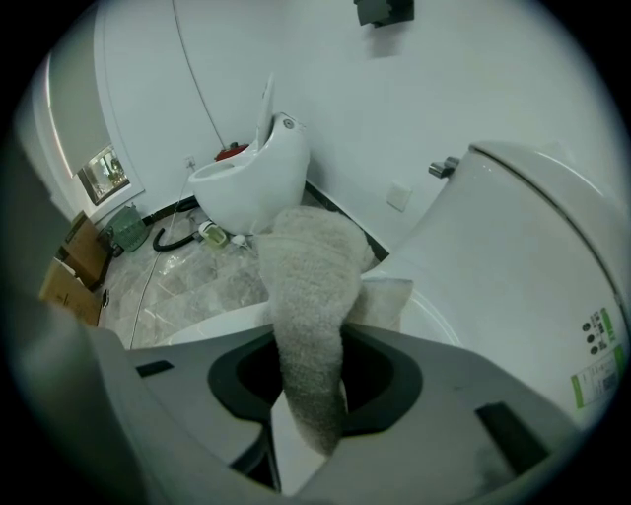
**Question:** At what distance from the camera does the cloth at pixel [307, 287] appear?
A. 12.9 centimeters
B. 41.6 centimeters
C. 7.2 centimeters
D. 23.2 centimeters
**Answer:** C.

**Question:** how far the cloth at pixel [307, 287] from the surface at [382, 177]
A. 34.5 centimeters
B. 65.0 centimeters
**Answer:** B.

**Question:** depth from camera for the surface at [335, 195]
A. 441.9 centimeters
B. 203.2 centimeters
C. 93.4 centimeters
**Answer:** C.

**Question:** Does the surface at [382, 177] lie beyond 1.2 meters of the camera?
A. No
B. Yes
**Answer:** A.

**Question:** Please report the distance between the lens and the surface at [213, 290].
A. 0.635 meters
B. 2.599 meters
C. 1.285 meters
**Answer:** A.

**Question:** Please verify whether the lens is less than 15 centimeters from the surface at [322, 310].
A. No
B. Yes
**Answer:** B.

